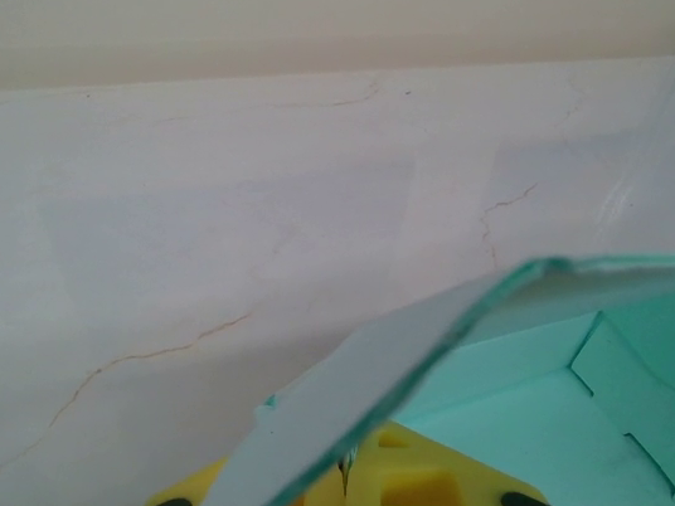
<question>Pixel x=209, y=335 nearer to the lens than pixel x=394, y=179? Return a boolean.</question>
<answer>true</answer>
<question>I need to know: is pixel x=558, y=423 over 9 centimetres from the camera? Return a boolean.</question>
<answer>true</answer>
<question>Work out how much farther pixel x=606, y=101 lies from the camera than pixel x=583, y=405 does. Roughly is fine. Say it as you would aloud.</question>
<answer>twenty-eight centimetres</answer>
